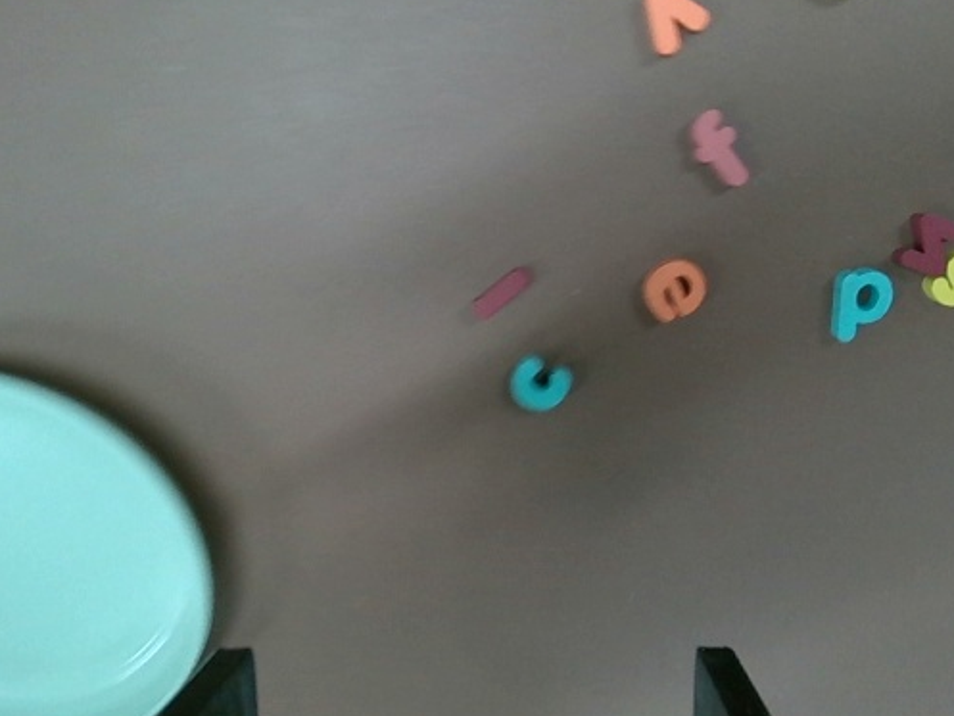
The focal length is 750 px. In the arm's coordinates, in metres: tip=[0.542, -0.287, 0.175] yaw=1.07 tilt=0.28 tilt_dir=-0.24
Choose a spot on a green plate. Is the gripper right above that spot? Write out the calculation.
Green plate: at (60, 571)
Spot straight below the gripper: (469, 380)
Error right in the image ≈ -0.192 m
Error up in the image ≈ -0.079 m
Image right, in the arm's axes = (cos(yaw), sin(yaw)) = (cos(1.07), sin(1.07)) = (0.480, 0.877)
Image up, in the arm's axes = (-sin(yaw), cos(yaw)) = (-0.877, 0.480)
Move = error right × image right + error up × image up = -0.192 × (0.480, 0.877) + (-0.079) × (-0.877, 0.480) = (-0.023, -0.206) m
New position = tip + move = (0.542, -0.287) + (-0.023, -0.206) = (0.519, -0.493) m
Distance to move = √((-0.023)² + (-0.206)²) = 0.207 m
Lined up (within 0.02 m)? 0.207 ≥ 0.02, so no
